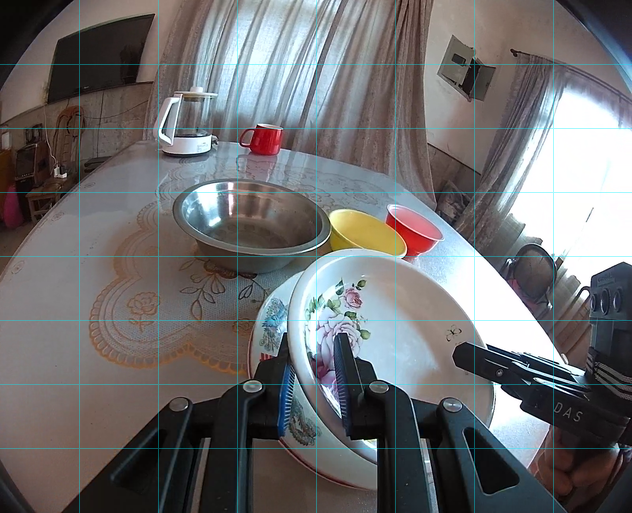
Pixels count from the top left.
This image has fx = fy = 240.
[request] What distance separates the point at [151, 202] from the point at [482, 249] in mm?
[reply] 2637 mm
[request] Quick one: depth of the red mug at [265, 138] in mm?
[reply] 593 mm
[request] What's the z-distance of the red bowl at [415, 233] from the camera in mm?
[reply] 350 mm
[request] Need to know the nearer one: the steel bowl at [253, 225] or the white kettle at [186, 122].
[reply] the steel bowl
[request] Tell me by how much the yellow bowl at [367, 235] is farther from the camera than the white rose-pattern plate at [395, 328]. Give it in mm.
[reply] 196 mm
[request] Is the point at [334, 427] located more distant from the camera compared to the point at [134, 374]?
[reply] no
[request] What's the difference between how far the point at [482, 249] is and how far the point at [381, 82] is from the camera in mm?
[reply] 700 mm
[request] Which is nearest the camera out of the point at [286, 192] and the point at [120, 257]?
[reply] the point at [120, 257]
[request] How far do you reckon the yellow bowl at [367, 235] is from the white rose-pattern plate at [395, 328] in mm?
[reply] 222 mm
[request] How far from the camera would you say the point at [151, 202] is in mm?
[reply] 299 mm
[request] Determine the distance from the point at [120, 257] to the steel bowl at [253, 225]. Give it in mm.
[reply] 174 mm
